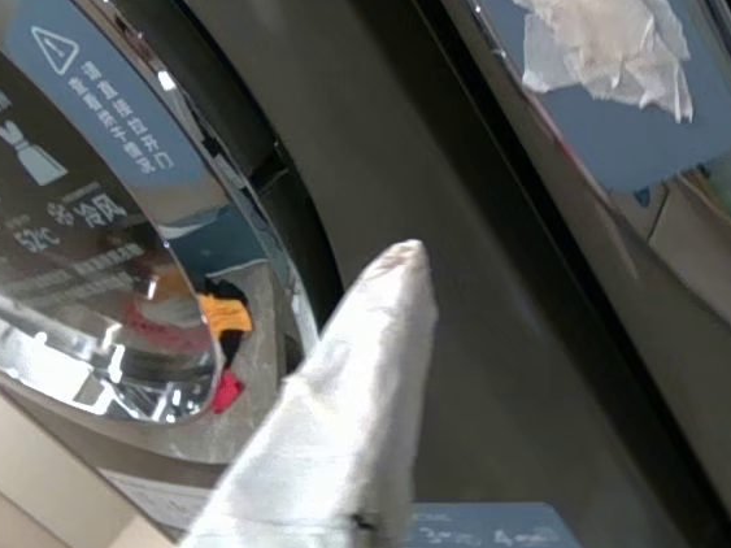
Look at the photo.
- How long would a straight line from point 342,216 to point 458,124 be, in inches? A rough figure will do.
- roughly 3 in
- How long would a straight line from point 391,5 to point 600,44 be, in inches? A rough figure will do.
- roughly 7 in
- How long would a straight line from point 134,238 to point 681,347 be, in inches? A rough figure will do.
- roughly 14 in
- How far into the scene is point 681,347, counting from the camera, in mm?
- roughly 351 mm
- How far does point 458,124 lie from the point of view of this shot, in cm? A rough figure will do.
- roughly 40 cm
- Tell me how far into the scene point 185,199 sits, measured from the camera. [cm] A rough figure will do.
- roughly 46 cm
